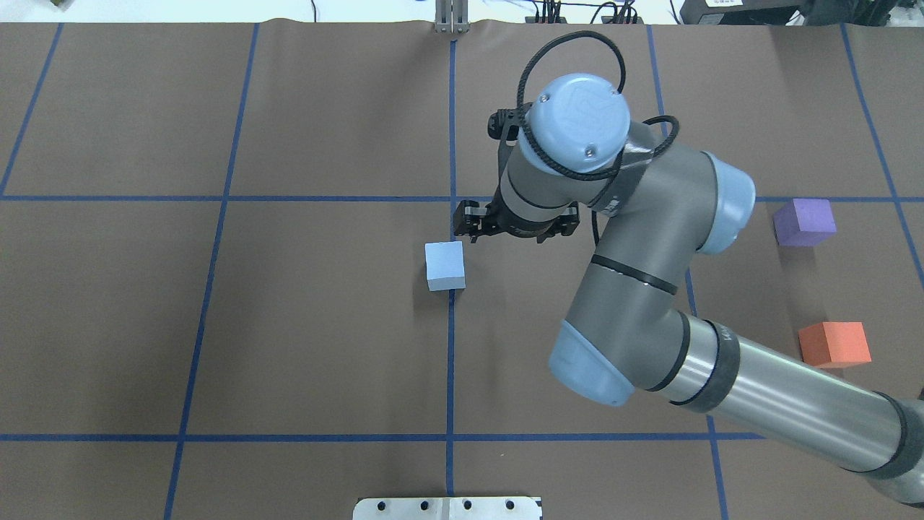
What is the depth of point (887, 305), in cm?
84.2
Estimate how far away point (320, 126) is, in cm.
94.8
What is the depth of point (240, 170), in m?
0.912
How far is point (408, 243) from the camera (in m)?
0.864
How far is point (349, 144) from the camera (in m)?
0.938
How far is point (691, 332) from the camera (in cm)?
41.3
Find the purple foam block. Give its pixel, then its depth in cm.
(807, 222), 82.3 cm
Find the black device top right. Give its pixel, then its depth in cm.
(694, 12), 115.0 cm
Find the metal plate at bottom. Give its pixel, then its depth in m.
(364, 508), 0.709 m
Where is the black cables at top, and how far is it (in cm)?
(546, 12), 112.6 cm
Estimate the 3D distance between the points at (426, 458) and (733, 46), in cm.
98.7
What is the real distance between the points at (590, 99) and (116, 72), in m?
1.009
